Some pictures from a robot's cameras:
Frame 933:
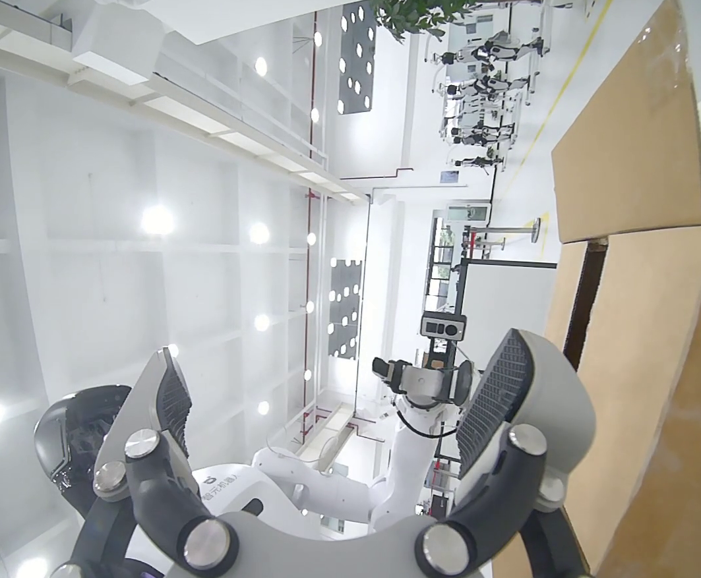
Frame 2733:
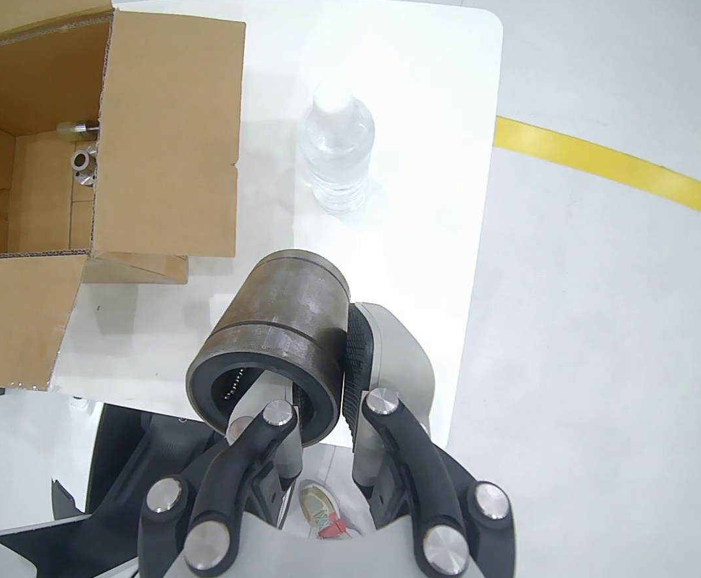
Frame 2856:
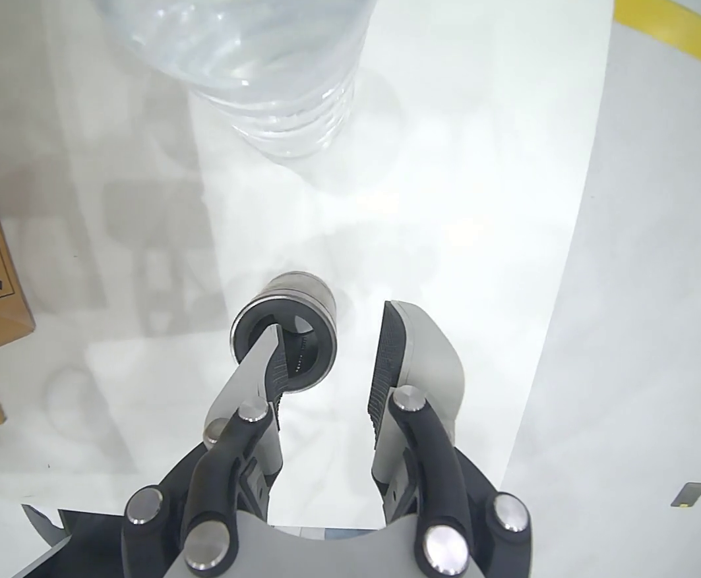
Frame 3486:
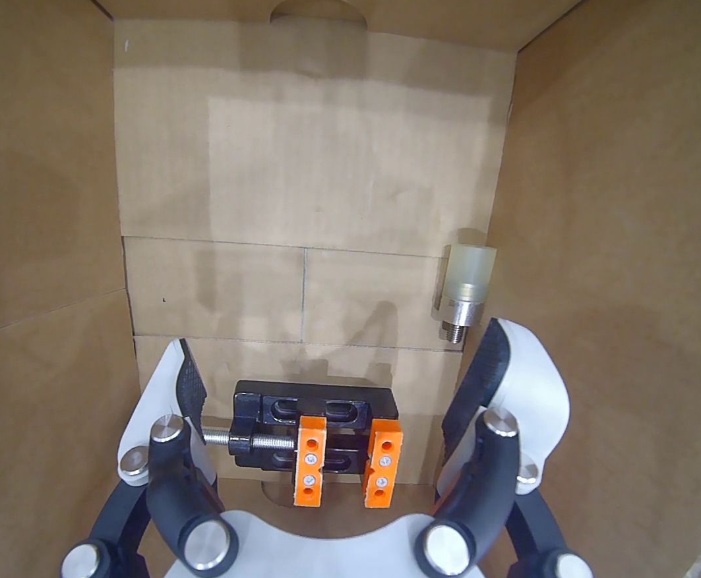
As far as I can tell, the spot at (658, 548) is 9 cm from the camera.
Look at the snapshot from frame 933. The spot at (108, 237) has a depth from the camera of 397 cm.
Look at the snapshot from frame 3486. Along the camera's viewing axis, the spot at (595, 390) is 12 cm out.
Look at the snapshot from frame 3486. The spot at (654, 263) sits 10 cm from the camera.
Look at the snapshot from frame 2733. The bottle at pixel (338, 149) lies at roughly 28 cm from the camera.
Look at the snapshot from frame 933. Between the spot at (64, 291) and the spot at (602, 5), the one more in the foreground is the spot at (602, 5).
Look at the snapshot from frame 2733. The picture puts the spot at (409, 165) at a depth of 43 cm.
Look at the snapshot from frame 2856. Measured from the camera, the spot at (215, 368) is 23 cm away.
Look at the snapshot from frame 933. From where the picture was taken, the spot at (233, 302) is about 587 cm away.
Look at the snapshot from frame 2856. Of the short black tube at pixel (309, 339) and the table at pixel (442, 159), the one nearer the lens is the short black tube.
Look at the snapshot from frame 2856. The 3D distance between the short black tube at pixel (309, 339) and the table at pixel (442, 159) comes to 15 cm.
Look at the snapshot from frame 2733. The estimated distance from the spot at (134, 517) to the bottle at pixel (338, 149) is 78 cm.
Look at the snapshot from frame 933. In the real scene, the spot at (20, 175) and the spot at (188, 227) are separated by 215 cm, point to point.
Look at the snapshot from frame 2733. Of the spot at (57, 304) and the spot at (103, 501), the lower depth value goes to the spot at (57, 304).
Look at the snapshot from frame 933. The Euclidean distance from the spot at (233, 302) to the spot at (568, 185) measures 602 cm.
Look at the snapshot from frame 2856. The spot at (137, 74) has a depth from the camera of 18 cm.
